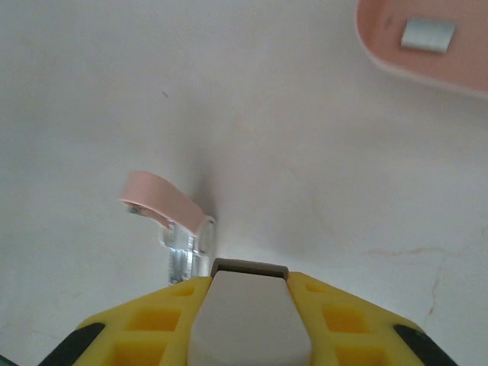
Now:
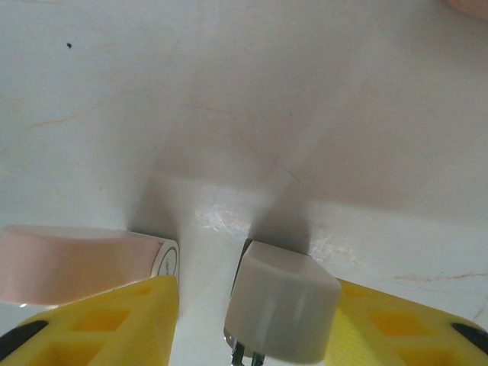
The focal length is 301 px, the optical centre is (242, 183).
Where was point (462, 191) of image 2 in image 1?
[408, 183]
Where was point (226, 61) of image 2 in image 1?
[254, 101]
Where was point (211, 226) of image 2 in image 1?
[239, 209]
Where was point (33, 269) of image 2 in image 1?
[143, 187]
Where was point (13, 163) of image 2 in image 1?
[118, 165]
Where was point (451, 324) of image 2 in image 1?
on the gripper
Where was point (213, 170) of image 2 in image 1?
[242, 169]
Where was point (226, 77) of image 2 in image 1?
[254, 110]
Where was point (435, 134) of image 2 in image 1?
[384, 144]
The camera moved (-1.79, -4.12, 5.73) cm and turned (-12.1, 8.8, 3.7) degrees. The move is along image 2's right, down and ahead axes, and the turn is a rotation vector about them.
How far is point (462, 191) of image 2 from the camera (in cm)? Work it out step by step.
Match in image 1: (408, 183)
Lens distortion: small
Corrected for the turn = (408, 183) rotated by (12.1, -8.8, -3.7) degrees = (353, 112)
Parallax in x = 353 - 462 = -109 px
Pixels from centre = 353 - 242 = 111 px
Depth = (focal length * move right - pixels from centre * move ahead) / parallax = (301 * (-1.79) - 111 * 5.73) / (-109) = (-538.79 - 636.03) / (-109) = -1174.82 / (-109) = 10.8 cm
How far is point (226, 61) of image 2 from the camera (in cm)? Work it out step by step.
Match in image 1: (254, 101)
Lens distortion: small
Corrected for the turn = (254, 101) rotated by (12.1, -8.8, -3.7) degrees = (198, 27)
Parallax in y = 27 - 61 = -34 px
Pixels from centre = 27 - 183 = -156 px
Depth = (focal length * move down - pixels from centre * move ahead) / parallax = (301 * (-4.12) - (-156) * 5.73) / (-34) = (-1240.12 - (-893.88)) / (-34) = -346.24 / (-34) = 10.2 cm
